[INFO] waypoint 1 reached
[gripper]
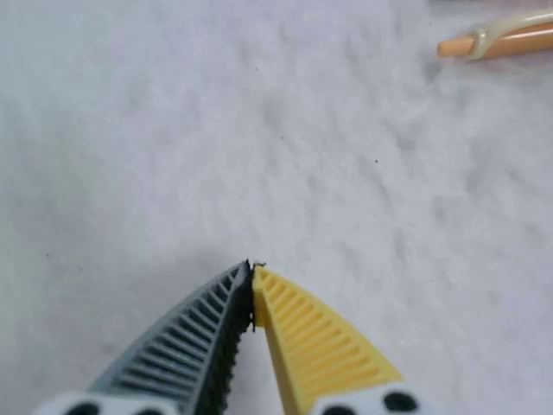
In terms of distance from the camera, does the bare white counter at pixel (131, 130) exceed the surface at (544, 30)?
Yes.
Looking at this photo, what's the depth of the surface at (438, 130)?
14.3 centimetres.
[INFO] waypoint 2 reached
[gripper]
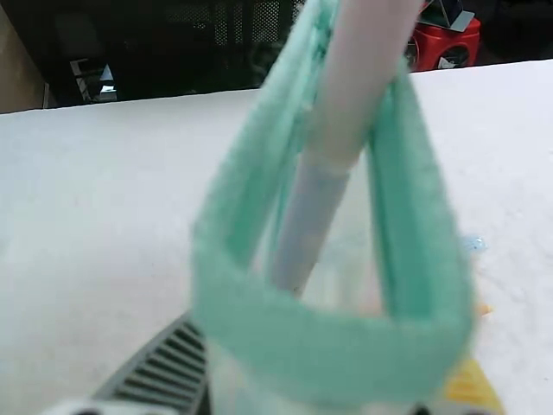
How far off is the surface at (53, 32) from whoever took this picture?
115.3 centimetres.
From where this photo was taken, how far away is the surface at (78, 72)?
126.7 centimetres.
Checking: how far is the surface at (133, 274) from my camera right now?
29.3 centimetres.
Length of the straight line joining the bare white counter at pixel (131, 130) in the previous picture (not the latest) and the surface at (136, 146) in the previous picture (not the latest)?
0.8 centimetres.
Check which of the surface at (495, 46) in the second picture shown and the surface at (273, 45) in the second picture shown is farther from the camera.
The surface at (495, 46) in the second picture shown.
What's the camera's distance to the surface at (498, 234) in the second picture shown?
33.0 centimetres.
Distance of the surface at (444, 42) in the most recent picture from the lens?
163.4 centimetres.
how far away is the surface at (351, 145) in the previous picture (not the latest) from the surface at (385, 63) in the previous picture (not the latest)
3.6 centimetres.
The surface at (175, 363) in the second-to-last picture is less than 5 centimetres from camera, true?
No.
